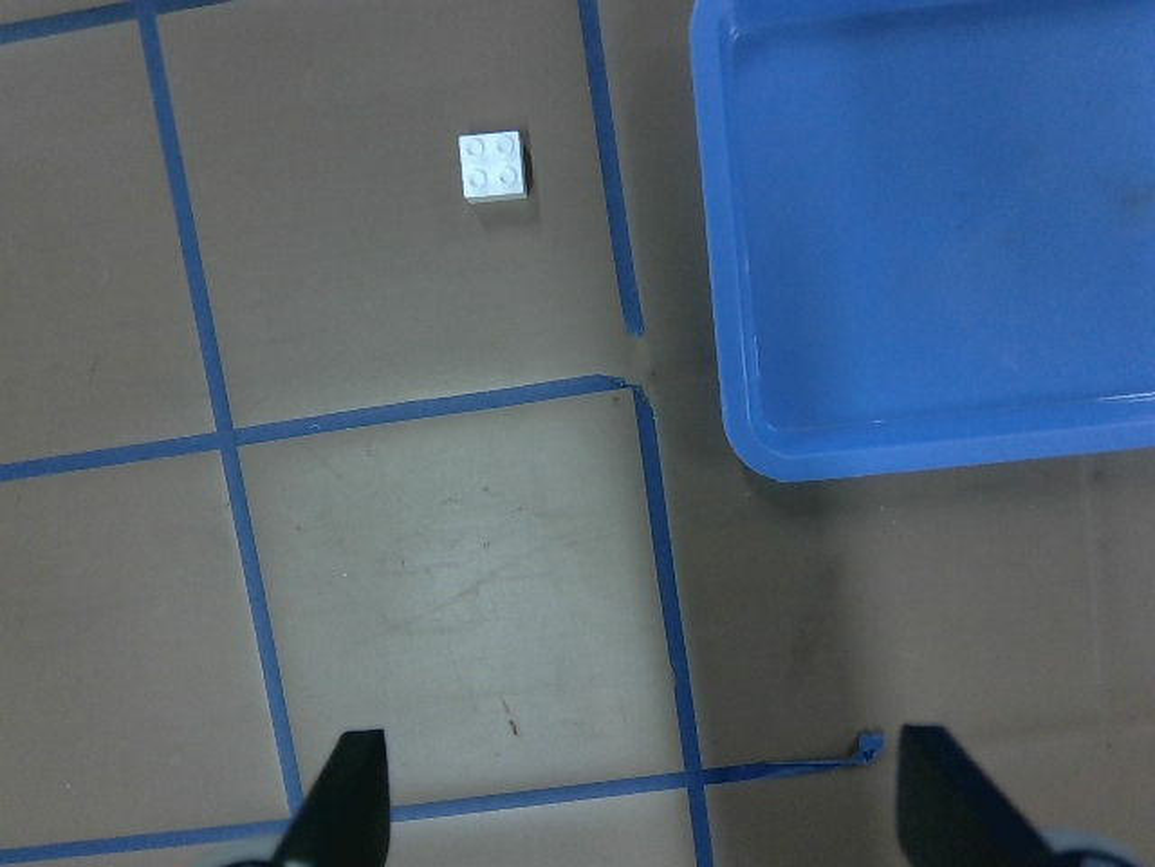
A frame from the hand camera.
- How far does the white block at (x=491, y=154) lie from the point of view of this shot?
- Depth: 44.9cm.
- How far is the white block at (x=491, y=154) away from the large shallow blue plastic tray at (x=928, y=170)?
- I'd say 23.5cm.
- I'm wondering whether the white block at (x=491, y=154) is less wide than 6cm. True or false?
- True
- What's the depth of the large shallow blue plastic tray at (x=928, y=170) in this frame?
- It's 44.9cm away.
